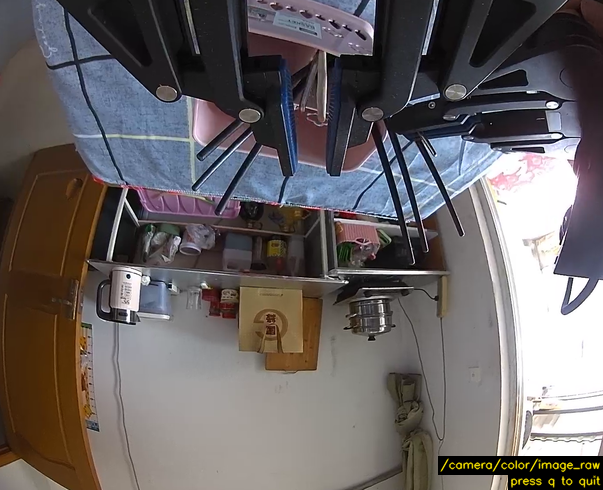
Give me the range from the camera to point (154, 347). 1287mm
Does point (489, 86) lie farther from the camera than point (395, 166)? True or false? False
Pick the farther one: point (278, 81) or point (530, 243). Point (530, 243)
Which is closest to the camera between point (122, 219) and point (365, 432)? Point (122, 219)
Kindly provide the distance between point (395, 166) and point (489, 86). 380mm
